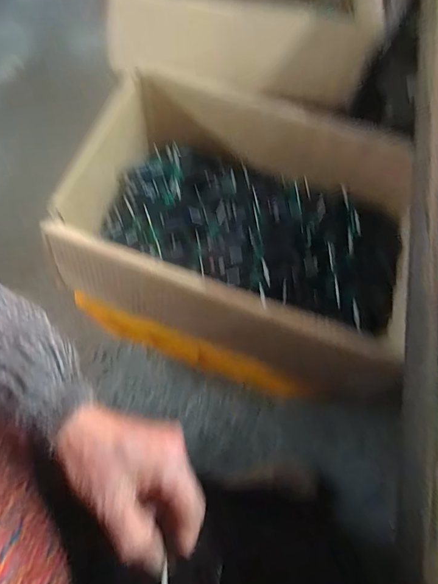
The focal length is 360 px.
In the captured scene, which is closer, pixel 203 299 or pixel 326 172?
pixel 203 299

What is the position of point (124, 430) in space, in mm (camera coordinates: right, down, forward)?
(-68, 97, 259)

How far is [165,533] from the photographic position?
0.851ft

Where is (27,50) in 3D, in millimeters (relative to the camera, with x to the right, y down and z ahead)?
(-644, -815, 1078)

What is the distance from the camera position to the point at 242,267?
47.9 cm

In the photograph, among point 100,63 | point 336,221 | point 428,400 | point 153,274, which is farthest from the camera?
point 100,63

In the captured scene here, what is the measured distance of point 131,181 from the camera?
1.679 ft

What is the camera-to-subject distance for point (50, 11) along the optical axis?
139.6 cm

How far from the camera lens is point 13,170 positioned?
107.7 centimetres

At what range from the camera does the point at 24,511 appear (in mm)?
288

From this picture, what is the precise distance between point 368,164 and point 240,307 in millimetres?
292

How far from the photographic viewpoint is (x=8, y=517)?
0.857 feet

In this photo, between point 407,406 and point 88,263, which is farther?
point 88,263

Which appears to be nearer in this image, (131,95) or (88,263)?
(88,263)

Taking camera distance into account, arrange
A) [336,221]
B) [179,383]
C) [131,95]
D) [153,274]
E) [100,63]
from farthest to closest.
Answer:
[100,63], [179,383], [336,221], [131,95], [153,274]

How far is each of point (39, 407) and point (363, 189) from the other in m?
0.501

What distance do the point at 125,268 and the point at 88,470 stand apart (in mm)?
204

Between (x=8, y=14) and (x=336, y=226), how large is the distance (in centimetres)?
182.7

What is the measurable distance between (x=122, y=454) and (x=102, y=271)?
0.731 feet

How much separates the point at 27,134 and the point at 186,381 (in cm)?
94.9

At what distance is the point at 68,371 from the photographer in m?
0.277

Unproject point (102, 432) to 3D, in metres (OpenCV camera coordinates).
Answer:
(-0.083, 0.097, 0.257)

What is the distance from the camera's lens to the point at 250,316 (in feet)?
1.297
